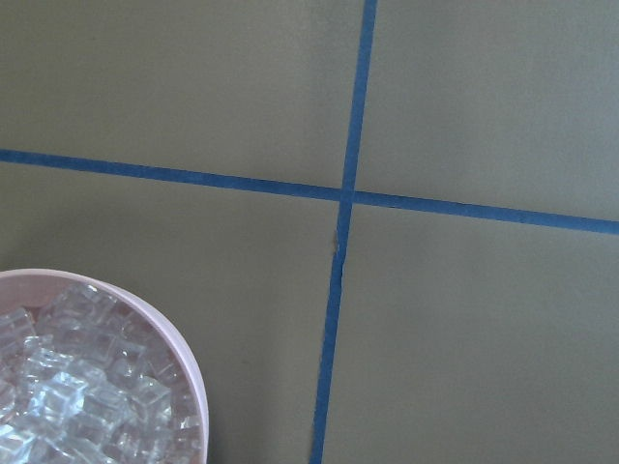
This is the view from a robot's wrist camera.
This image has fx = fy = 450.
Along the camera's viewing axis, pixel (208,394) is 35.0 centimetres out.
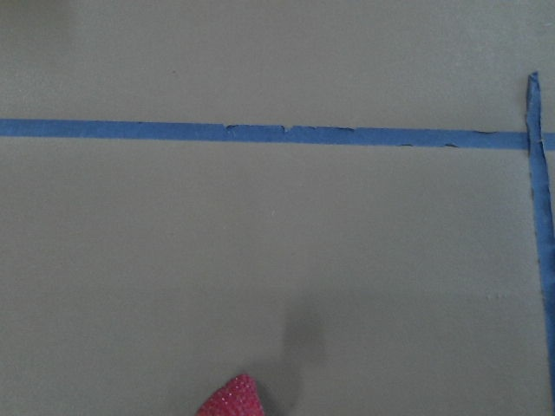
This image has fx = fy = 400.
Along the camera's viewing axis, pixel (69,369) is 19.2 centimetres out.
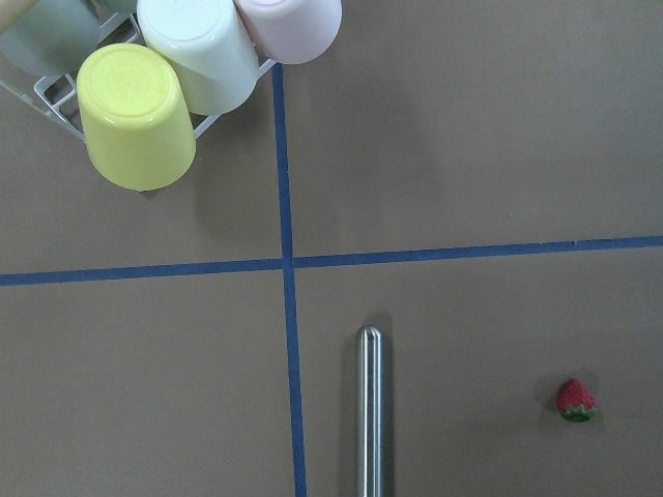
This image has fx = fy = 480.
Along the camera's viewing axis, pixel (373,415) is 41.2 centimetres out.
